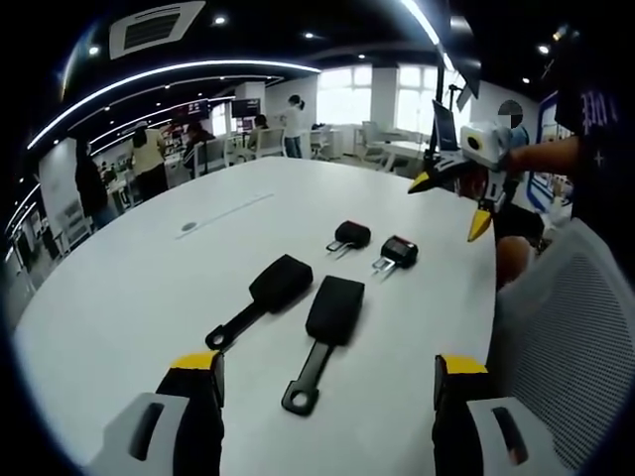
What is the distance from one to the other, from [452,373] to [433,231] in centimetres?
37.9

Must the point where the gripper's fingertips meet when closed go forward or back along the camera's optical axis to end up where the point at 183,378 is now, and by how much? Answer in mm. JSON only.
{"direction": "back", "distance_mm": 53}

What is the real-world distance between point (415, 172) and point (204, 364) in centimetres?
256.1

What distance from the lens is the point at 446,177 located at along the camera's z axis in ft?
0.88

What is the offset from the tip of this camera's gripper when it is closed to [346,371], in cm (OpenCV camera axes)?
(1.6, 5.9, 6.8)

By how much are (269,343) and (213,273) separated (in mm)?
159

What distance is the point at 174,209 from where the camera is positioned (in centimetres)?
51.6

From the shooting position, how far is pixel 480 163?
238mm

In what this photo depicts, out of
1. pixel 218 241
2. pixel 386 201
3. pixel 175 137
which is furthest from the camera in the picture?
pixel 175 137

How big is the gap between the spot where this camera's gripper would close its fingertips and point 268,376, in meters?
0.11

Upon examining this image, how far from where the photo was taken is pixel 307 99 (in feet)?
14.36

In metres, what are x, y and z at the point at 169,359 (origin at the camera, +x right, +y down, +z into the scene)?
(-0.187, 0.126, 0.172)

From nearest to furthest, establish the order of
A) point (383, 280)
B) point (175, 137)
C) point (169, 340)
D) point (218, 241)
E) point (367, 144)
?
point (169, 340)
point (383, 280)
point (218, 241)
point (367, 144)
point (175, 137)

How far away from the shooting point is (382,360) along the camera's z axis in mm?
191

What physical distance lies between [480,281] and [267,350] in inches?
12.98

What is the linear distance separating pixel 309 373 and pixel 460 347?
0.17 metres

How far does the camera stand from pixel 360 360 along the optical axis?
0.634ft

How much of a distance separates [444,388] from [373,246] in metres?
0.30

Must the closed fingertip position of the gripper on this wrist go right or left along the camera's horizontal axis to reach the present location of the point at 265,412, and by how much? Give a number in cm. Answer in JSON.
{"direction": "left", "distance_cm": 6.0}

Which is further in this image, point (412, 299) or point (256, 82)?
point (256, 82)

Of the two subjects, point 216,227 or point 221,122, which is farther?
point 221,122

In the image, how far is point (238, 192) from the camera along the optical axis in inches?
22.69

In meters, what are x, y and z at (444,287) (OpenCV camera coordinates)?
(0.173, 0.050, 0.271)

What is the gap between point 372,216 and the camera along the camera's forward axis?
1.448 feet

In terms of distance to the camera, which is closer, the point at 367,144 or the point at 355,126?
the point at 367,144

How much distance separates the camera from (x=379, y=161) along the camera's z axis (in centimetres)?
226.5

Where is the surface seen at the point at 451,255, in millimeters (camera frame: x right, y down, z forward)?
(225, 4, 331)
